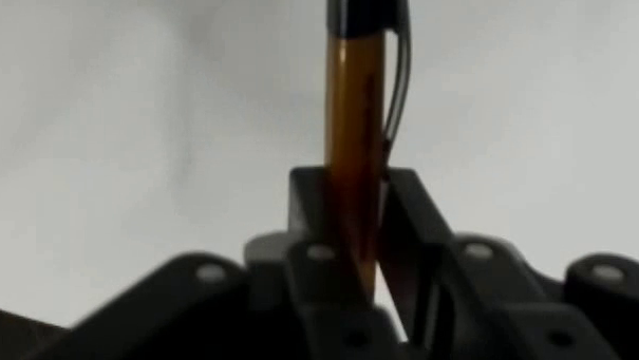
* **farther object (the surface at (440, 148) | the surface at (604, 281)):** surface at (440, 148)
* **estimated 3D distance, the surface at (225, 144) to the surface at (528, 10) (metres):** 0.13
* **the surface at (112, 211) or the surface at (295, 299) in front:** surface at (295, 299)
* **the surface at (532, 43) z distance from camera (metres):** 0.30
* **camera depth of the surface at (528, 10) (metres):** 0.30
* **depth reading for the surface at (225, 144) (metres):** 0.31
